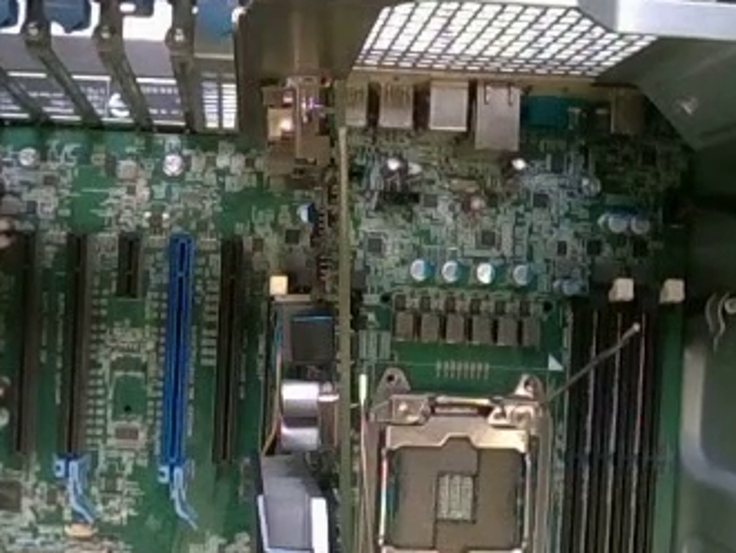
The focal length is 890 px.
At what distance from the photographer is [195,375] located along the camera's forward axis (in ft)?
1.138

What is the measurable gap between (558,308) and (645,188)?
0.061 metres

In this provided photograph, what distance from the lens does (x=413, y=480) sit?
35.9 cm

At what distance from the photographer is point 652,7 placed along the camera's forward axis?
238 mm

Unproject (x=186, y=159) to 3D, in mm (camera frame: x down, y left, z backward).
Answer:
(-47, 73, -350)

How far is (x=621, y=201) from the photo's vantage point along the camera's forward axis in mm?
379

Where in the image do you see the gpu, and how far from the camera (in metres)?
[291, 534], 0.132 metres

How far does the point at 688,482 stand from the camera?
0.374 metres

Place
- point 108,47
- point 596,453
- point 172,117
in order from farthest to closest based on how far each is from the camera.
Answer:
1. point 596,453
2. point 172,117
3. point 108,47

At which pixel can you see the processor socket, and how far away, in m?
(440, 487), 0.362 m

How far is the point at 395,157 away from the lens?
1.186 ft

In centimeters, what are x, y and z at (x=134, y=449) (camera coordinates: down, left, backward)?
(7.0, 9.4, -34.3)

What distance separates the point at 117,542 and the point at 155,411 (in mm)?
56

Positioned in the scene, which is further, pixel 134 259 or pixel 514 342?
pixel 514 342

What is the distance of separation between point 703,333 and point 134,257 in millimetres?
231

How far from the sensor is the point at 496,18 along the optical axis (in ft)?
0.899

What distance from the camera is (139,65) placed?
26.2 centimetres

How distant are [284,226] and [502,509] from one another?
14.5 cm

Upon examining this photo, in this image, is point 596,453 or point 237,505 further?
point 596,453
